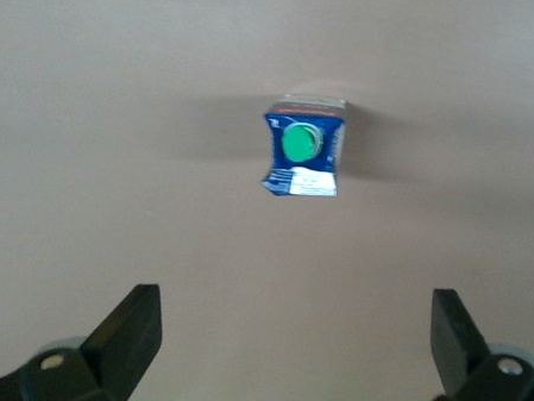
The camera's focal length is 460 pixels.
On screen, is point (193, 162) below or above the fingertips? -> Above.
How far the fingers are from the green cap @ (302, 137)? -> 0.241 m.
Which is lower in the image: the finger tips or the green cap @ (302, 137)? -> The finger tips.
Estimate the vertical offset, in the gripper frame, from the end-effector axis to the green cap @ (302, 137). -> Up: 0.043 m.
